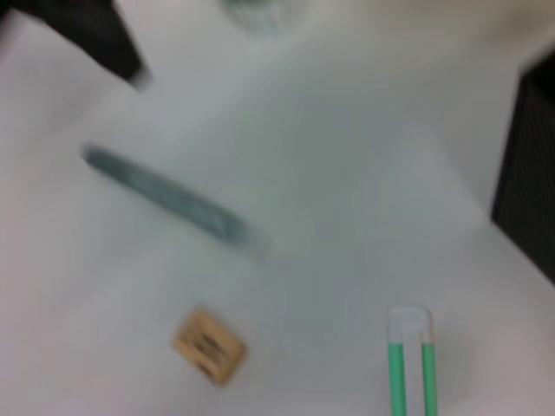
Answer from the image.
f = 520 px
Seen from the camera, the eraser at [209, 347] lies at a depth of 25.3cm.
